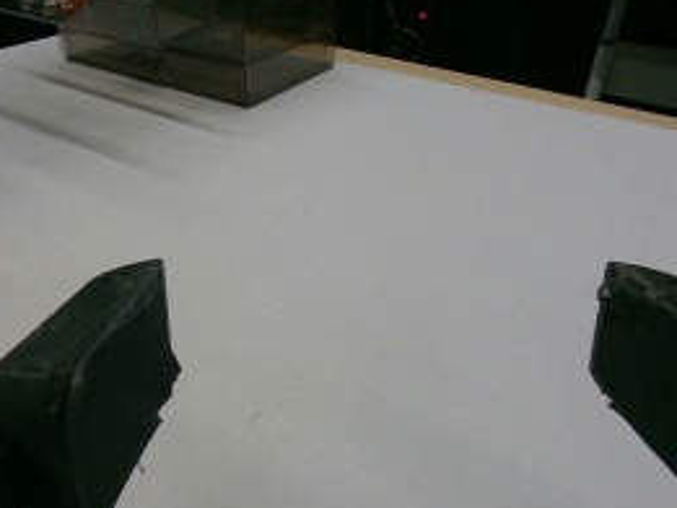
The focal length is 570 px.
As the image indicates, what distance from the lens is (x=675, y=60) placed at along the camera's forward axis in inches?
53.12

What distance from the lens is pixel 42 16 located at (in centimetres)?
41.1

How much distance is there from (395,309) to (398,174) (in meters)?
0.131

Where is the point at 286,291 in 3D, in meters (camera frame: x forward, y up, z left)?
(0.268, -0.018, 0.025)

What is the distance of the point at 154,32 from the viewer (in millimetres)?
368

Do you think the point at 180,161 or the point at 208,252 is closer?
the point at 208,252

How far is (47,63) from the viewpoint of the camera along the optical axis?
0.542 metres

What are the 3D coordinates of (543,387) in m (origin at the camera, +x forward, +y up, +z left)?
(0.223, -0.053, -0.081)

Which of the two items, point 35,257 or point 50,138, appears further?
point 50,138

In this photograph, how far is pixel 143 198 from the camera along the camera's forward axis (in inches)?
13.32

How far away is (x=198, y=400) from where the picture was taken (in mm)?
215

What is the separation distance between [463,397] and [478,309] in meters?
0.054

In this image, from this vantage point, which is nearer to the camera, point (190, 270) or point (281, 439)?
point (281, 439)

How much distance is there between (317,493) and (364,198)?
19.4cm

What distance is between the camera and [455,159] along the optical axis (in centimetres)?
38.4

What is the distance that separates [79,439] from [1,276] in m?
0.252

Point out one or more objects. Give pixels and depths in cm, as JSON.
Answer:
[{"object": "box", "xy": [177, 24], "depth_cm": 38.1}]

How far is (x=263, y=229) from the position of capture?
312 mm
